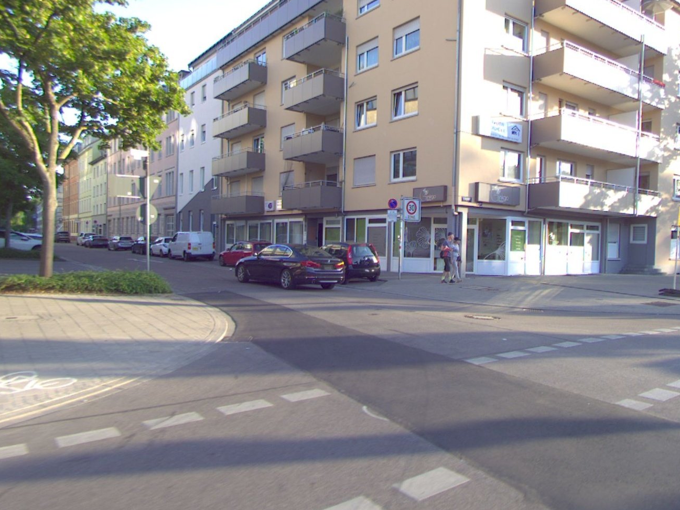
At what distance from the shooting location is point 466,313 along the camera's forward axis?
37.4 ft

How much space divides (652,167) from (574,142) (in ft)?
24.6

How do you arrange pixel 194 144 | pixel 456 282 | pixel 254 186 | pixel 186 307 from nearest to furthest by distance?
1. pixel 186 307
2. pixel 456 282
3. pixel 254 186
4. pixel 194 144

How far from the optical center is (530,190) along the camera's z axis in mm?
23201

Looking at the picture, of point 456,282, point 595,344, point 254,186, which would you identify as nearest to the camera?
point 595,344

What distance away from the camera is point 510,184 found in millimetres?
22227

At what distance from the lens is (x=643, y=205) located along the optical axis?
85.8 ft

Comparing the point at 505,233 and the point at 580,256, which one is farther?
the point at 580,256

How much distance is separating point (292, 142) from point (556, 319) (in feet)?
66.8

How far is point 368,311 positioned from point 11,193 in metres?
26.4

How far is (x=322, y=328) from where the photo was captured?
9.50 meters

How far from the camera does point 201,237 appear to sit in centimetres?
3323

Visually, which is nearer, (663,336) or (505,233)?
(663,336)

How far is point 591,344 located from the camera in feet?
26.5

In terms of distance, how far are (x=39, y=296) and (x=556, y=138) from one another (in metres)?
20.6

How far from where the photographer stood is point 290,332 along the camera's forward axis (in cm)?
920

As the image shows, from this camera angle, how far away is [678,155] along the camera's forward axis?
28.6 m

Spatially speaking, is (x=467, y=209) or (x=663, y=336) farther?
(x=467, y=209)

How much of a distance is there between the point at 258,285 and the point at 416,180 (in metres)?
9.15

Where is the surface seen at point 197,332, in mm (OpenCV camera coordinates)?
(-2499, 1293, 9090)

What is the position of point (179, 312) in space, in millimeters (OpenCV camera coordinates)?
(-3466, 1180, 11150)

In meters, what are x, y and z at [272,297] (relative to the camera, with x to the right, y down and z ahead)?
(-1.82, 1.10, 13.87)

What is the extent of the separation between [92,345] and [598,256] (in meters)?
25.6
